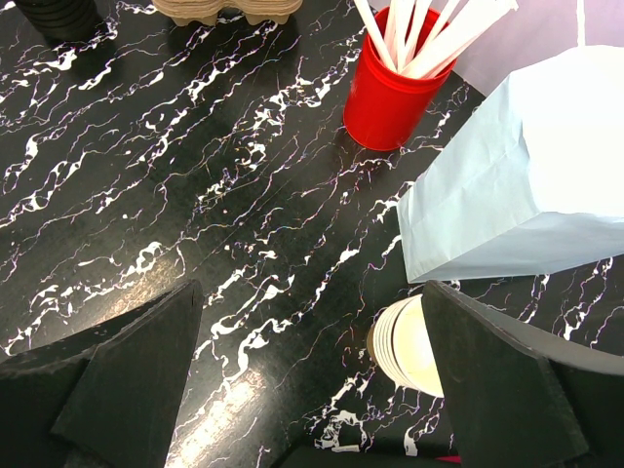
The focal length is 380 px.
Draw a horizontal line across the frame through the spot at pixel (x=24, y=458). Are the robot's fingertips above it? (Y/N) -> Y.
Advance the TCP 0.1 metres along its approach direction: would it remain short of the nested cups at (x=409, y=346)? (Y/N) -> N.
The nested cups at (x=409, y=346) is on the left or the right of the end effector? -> Right.
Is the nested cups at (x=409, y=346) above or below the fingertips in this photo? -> Below.
